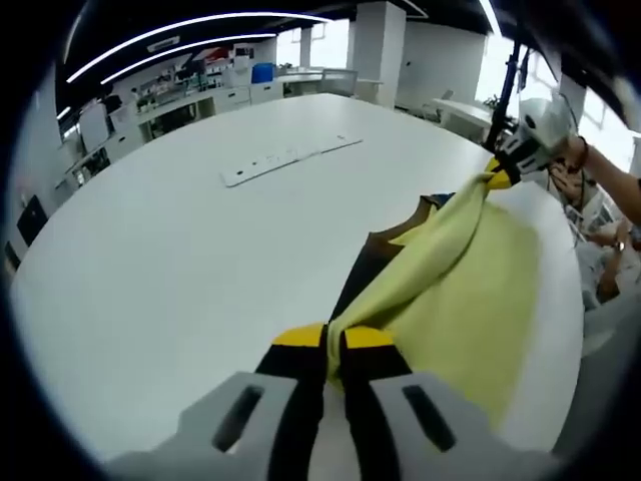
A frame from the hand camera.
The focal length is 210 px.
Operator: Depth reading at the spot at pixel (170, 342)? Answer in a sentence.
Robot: The spot at pixel (170, 342) lies at roughly 0.126 m from the camera.
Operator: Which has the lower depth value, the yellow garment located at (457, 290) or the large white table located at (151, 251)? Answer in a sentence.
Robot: Between the large white table located at (151, 251) and the yellow garment located at (457, 290), the nearer to the camera turns out to be the yellow garment.
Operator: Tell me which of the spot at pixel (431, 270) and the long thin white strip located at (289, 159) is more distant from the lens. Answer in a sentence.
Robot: In this photo, of the spot at pixel (431, 270) and the long thin white strip located at (289, 159), the more distant one is the long thin white strip located at (289, 159).
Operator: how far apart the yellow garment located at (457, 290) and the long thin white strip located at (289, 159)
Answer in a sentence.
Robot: The 3D distance between the yellow garment located at (457, 290) and the long thin white strip located at (289, 159) comes to 0.316 m.
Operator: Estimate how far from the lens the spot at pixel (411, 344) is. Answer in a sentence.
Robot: The z-distance from the camera to the spot at pixel (411, 344) is 0.127 m.
